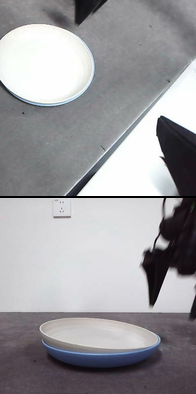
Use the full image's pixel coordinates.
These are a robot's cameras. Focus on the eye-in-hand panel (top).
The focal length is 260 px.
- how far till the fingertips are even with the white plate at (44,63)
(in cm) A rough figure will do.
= 42
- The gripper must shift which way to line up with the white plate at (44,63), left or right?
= left
